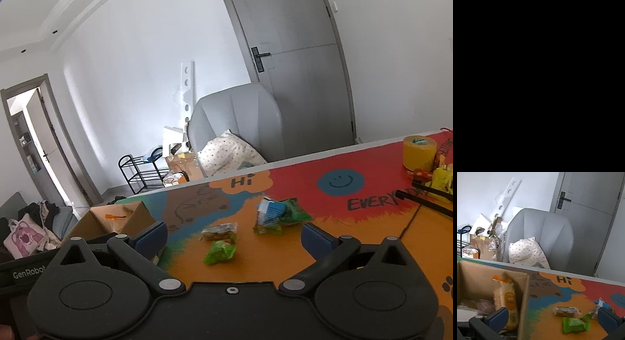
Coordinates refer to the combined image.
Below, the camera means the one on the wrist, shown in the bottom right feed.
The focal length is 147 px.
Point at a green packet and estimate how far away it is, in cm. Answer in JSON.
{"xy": [574, 325], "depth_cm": 29.6}
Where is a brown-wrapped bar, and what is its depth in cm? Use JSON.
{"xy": [565, 311], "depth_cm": 33.8}
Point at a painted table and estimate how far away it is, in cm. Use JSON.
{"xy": [594, 288], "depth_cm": 50.4}
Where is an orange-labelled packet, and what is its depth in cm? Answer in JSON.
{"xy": [507, 299], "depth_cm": 24.0}
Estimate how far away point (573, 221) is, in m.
1.827
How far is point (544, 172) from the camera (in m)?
1.510
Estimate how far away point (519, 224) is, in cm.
96.1
